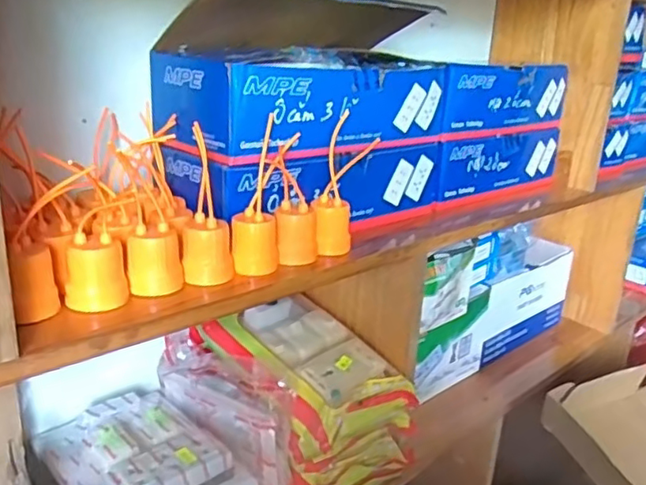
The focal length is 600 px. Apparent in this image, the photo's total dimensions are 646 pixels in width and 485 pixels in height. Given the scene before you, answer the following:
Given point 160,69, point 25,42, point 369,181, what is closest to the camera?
point 25,42

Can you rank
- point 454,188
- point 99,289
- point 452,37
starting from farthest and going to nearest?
point 452,37 → point 454,188 → point 99,289

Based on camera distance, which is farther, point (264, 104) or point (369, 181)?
point (369, 181)

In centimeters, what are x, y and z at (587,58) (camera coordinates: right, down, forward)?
(38.1, -26.5, 86.1)

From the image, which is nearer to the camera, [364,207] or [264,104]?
[264,104]

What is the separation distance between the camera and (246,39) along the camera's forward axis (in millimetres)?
623

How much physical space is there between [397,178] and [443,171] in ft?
0.287

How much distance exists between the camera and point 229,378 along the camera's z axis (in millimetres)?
664

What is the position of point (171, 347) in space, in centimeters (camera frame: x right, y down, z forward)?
(-16.9, 11.7, 66.5)

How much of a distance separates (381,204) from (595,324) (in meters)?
0.681

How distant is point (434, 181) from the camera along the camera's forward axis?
2.348ft

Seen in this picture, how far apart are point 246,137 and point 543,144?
1.764 ft

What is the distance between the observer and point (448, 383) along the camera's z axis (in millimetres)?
901

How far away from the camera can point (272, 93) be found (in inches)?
19.98

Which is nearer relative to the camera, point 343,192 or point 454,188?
point 343,192

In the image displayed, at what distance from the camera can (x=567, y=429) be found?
0.705 metres

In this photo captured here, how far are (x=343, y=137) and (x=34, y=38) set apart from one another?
0.287m

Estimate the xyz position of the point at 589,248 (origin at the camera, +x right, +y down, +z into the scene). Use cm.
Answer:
(48.6, 1.1, 109.0)

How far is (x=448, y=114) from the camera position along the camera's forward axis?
0.703m

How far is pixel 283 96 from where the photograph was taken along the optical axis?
51.6 centimetres

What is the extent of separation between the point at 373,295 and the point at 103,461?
1.062ft

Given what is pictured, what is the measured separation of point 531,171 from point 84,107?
612 mm

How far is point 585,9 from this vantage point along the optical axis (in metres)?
0.850
